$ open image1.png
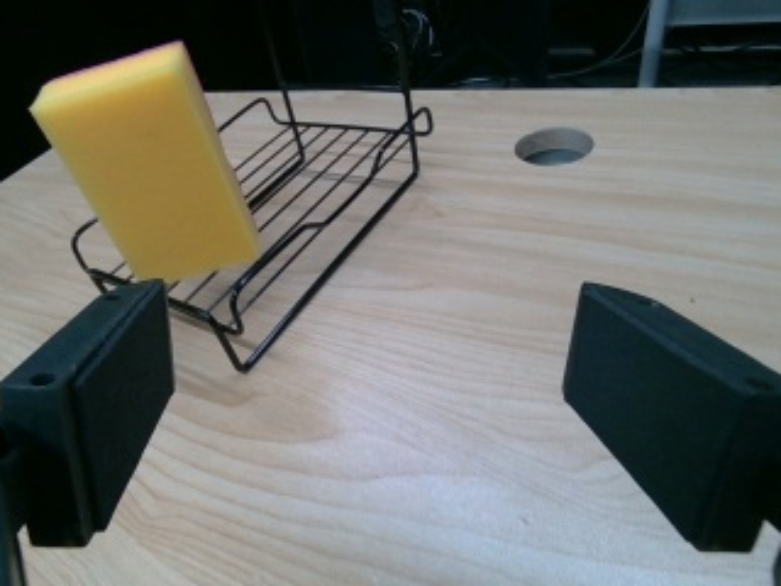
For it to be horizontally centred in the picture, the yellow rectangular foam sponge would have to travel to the right.
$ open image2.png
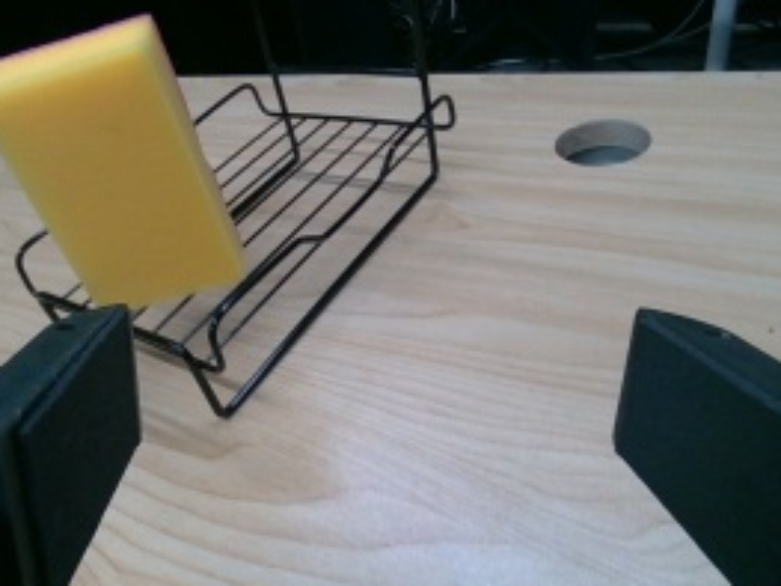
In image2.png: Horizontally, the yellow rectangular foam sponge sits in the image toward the left.
